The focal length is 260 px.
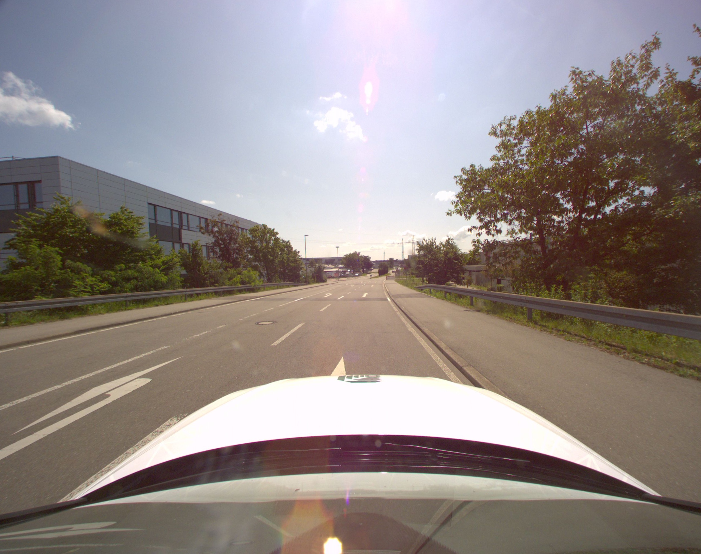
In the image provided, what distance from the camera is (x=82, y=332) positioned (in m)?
7.54

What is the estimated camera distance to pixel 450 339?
5811mm

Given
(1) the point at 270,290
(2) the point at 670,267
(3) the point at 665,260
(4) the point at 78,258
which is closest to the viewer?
(3) the point at 665,260

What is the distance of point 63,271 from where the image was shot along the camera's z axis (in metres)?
10.9

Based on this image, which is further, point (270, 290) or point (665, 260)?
point (270, 290)

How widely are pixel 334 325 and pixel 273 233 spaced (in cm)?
2919

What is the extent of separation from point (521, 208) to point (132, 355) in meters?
14.9

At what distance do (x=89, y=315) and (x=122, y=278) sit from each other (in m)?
3.84

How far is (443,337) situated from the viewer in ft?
19.4

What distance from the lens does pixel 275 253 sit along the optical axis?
34.2 meters

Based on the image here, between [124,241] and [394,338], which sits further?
[124,241]

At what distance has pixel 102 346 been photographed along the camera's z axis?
5.95m

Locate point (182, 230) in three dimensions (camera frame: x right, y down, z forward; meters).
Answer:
(-24.19, -6.22, 36.69)

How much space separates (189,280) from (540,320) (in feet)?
78.1

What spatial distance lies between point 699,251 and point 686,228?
3.85ft

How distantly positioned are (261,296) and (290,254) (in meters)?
20.6

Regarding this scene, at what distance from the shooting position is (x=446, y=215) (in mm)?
12781

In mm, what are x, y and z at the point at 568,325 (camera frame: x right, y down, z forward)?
(4829, 1107, 5949)

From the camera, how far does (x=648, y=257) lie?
648cm

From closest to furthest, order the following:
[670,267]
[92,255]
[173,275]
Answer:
[670,267], [92,255], [173,275]

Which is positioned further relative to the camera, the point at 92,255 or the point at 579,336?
the point at 92,255

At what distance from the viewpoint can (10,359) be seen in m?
5.12

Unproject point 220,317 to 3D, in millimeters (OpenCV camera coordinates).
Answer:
(-5041, 1563, 9788)
